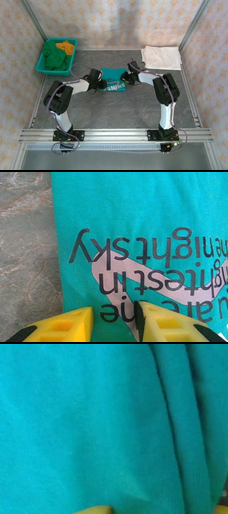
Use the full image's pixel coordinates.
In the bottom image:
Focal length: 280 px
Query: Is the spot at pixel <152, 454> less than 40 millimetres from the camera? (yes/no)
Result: No
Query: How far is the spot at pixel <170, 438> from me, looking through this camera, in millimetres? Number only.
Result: 82
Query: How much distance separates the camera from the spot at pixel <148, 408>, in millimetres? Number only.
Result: 82
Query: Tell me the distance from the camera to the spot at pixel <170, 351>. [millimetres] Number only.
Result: 77
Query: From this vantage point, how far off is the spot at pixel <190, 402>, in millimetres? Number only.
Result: 78
